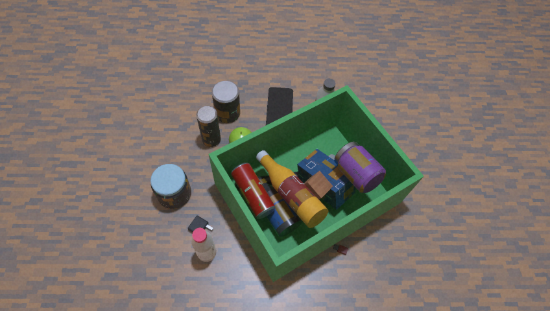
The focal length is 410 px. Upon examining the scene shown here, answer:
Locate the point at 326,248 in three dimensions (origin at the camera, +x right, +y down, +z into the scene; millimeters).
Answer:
(128, 231, 1019)

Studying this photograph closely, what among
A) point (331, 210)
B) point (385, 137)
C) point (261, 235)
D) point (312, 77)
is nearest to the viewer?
point (261, 235)

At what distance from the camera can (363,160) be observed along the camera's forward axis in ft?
3.058

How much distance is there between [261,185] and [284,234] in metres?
0.139

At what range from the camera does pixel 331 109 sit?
108.8cm

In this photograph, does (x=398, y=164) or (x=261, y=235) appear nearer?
(x=261, y=235)

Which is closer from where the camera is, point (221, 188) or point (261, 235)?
point (261, 235)

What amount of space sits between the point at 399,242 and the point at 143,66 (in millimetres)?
907

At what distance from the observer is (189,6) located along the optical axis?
1397mm

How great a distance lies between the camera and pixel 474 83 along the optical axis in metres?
1.295

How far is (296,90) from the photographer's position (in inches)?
49.30

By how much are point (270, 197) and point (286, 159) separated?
0.607 feet

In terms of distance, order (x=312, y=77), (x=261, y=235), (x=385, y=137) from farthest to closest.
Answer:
1. (x=312, y=77)
2. (x=385, y=137)
3. (x=261, y=235)

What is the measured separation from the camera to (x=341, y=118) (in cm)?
114.0

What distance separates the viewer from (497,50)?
4.473ft

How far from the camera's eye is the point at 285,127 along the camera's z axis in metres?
1.028

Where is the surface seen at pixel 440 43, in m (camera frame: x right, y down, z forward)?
(0.551, -0.376, 1.368)

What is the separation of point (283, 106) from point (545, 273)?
2.649 feet

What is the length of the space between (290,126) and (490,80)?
0.716 m

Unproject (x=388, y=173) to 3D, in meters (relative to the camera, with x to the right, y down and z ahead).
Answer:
(0.292, 0.046, 1.052)

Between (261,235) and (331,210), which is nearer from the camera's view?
(261,235)

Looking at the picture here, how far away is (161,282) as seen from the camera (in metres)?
0.974

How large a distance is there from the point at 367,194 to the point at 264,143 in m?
0.311
